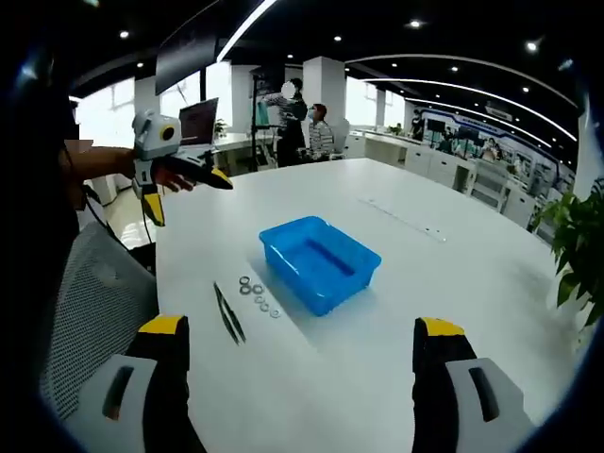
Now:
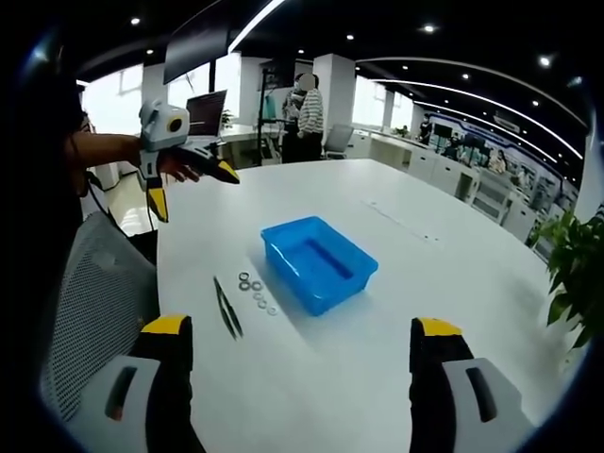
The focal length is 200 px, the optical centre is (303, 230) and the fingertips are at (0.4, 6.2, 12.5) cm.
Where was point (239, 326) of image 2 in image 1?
[241, 330]
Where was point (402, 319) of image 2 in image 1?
[408, 314]
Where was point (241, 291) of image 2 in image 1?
[241, 295]
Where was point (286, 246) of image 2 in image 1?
[286, 247]
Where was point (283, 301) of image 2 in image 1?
[285, 303]
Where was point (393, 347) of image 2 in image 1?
[400, 343]
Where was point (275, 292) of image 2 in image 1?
[276, 294]
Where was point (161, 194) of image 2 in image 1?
[157, 199]
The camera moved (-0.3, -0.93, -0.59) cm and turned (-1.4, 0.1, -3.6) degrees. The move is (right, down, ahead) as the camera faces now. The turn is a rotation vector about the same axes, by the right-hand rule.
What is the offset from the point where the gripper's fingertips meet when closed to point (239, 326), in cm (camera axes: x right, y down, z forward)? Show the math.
Match in image 1: (241, 330)
Lens distortion: too large to triangulate
Estimated depth ≈ 23.7 cm
Right of the camera ≈ -8.6 cm
Down from the camera ≈ 12.9 cm
Offset = (right, down, depth) - fingertips = (-8.6, 12.9, 23.7) - (0.4, 6.2, 12.5) = (-9.0, 6.7, 11.2) cm
Between the fingers? no
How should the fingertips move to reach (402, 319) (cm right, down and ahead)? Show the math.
Match in image 1: (408, 314)
Lens distortion: too large to triangulate
Estimated depth ≈ 25.7 cm
Right of the camera ≈ 15.1 cm
Down from the camera ≈ 13.6 cm
Offset = (right, down, depth) - fingertips = (15.1, 13.6, 25.7) - (0.4, 6.2, 12.5) = (14.7, 7.4, 13.2) cm
Between the fingers? no
